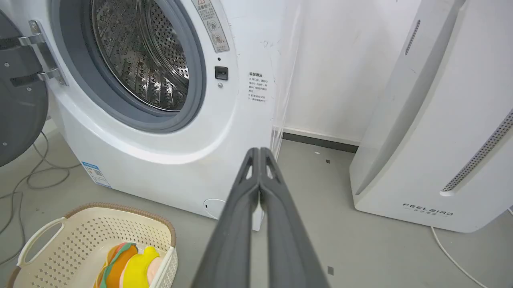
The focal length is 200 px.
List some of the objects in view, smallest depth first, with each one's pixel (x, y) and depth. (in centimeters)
1. colorful plush toy: [124, 267]; 44.4 cm
2. white air purifier: [435, 150]; 44.8 cm
3. beige laundry basket: [74, 257]; 48.3 cm
4. white washing machine: [164, 101]; 64.6 cm

